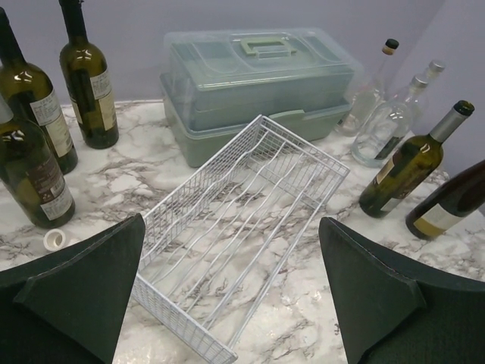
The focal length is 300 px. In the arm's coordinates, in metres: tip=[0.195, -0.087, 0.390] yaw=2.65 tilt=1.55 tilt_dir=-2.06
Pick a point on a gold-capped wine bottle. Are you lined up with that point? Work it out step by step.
Gold-capped wine bottle: at (31, 174)
Going straight down, the gripper lands at: (191, 356)
Offset right in the image ≈ -0.251 m
Offset up in the image ≈ 0.189 m
Image right, in the arm's axes = (cos(yaw), sin(yaw)) = (cos(2.65), sin(2.65)) = (-0.882, 0.472)
Image up, in the arm's axes = (-sin(yaw), cos(yaw)) = (-0.472, -0.882)
Move = offset right * image right + offset up * image up = -0.251 * (-0.882, 0.472) + 0.189 * (-0.472, -0.882) = (0.132, -0.285) m
Goal = tip + move = (0.195, -0.087) + (0.132, -0.285) = (0.327, -0.372) m
Length of the move = sqrt(0.132^2 + (-0.285)^2) = 0.314 m
Lined up (within 0.02 m)? 0.314 >= 0.02, so no
